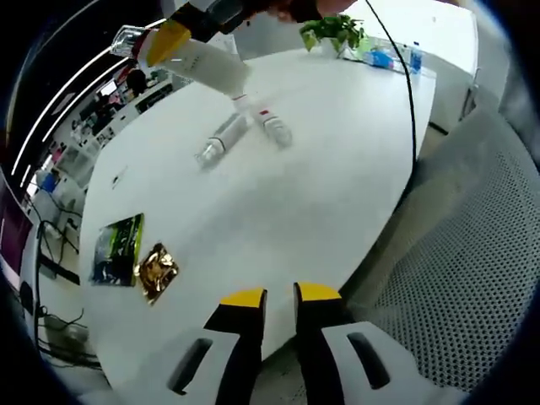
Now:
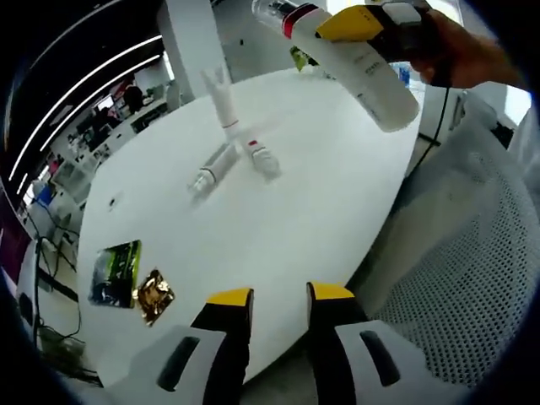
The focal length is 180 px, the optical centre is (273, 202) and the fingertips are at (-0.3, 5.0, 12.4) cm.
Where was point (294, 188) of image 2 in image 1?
[308, 157]
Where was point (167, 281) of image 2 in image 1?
[171, 254]
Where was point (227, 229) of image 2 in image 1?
[237, 198]
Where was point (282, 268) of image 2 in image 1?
[294, 243]
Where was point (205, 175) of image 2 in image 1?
[214, 143]
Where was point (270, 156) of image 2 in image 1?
[282, 125]
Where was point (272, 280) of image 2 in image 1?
[282, 257]
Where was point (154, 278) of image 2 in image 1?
[157, 252]
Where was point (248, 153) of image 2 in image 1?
[259, 123]
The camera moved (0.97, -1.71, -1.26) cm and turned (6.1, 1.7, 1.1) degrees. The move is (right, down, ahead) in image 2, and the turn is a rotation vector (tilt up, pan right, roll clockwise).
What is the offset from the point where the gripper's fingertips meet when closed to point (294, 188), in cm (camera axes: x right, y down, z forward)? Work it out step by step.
Same point in image 1: (308, 157)
Lens distortion: too large to triangulate
Depth ≈ 25.7 cm
Right of the camera = (x - centre x) * depth / focal length = (294 - 273) * 25.7 / 180 = 3.0 cm
Down from the camera = (y - centre y) * depth / focal length = (188 - 202) * 25.7 / 180 = -2.0 cm
From the fingertips = (right, down, depth) - fingertips = (3.0, -2.0, 25.7) - (-0.3, 5.0, 12.4) = (3.3, -7.0, 13.3) cm
Between the fingers? no
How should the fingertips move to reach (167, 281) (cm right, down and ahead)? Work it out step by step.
Same point in image 1: (171, 254)
Lens distortion: too large to triangulate
Depth ≈ 18.5 cm
Right of the camera ≈ -13.6 cm
Down from the camera ≈ 10.1 cm
From the fingertips = (right, down, depth) - fingertips = (-13.6, 10.1, 18.5) - (-0.3, 5.0, 12.4) = (-13.3, 5.1, 6.1) cm
Between the fingers? no
